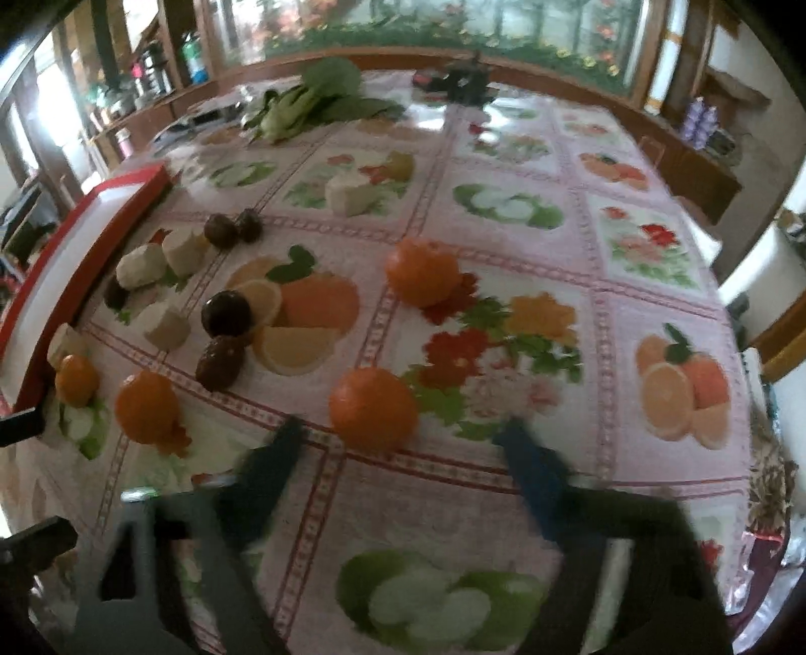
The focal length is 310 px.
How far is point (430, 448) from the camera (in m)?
0.122
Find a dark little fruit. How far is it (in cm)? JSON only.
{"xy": [219, 231], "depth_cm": 16.9}
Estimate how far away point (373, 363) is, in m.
0.142
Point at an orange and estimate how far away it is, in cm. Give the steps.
Location: (373, 408)
Endpoints: (329, 409), (417, 409)
Size in the image = 417 - 329 = 88 px
True size ≈ 3.2 cm
Distance = focal length × true size / size in the image = 310 × 3.2 / 88 = 11.3 cm
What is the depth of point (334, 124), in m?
0.277
